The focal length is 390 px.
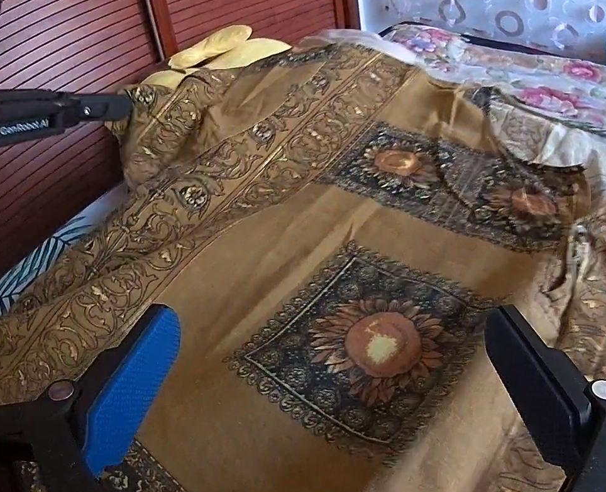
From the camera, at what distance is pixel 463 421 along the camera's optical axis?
13.0 cm

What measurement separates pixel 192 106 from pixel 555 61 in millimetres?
1236

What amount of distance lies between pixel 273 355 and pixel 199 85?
24.5 centimetres

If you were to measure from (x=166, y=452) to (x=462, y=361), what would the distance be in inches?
5.22

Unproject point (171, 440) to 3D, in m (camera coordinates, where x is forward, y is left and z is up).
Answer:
(0.148, 0.058, -0.086)

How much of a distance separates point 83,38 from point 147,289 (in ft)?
2.216

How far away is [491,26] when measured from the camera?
5.049 feet

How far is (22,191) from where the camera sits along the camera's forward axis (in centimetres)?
63.0

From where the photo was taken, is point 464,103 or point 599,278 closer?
point 599,278

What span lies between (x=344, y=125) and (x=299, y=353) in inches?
7.51

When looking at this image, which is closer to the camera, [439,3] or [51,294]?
[51,294]

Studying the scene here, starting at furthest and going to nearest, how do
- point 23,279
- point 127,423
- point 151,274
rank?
point 23,279 → point 151,274 → point 127,423

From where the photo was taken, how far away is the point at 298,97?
0.294 metres

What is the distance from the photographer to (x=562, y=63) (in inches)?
37.50

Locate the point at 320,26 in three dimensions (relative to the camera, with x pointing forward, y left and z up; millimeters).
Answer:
(1078, -46, 690)

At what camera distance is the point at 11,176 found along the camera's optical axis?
1.968 ft

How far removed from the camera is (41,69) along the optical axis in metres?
0.555

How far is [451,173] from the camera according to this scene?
0.804 feet

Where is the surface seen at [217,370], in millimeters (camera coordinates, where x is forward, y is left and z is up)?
(173, 40, -59)

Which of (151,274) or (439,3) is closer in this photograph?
(151,274)

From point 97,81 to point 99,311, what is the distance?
67.0 centimetres

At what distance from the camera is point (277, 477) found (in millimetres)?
133

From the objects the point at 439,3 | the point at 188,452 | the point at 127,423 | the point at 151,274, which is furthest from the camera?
the point at 439,3
